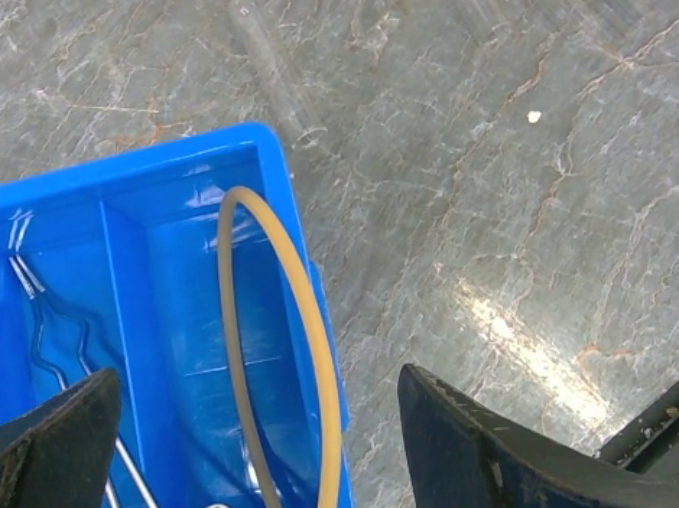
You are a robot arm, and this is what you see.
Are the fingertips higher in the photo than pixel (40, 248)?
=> No.
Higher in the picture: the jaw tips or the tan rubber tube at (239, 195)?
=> The tan rubber tube at (239, 195).
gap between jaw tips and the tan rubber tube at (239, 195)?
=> Approx. 12.0 centimetres.
